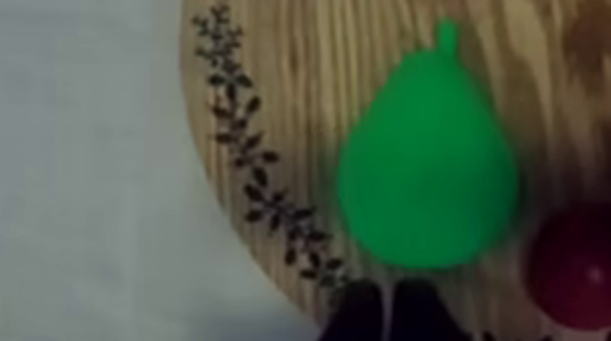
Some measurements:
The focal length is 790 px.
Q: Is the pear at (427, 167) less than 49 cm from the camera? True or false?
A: True.
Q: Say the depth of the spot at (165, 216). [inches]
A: 14.8 in.
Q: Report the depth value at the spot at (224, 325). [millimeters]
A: 377 mm.
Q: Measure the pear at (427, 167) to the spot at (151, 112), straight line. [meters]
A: 0.149 m.
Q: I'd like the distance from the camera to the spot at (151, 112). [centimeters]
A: 37.0 cm.
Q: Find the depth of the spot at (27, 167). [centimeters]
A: 39.5 cm.
